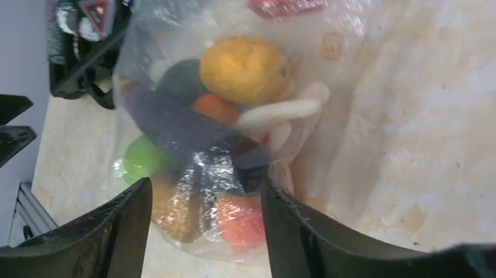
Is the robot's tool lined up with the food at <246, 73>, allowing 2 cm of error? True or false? false
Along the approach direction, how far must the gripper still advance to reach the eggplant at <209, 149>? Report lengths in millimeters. roughly 58 mm
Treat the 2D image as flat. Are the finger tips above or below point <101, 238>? above
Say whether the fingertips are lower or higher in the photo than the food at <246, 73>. lower
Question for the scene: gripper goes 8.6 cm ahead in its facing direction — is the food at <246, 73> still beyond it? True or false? true
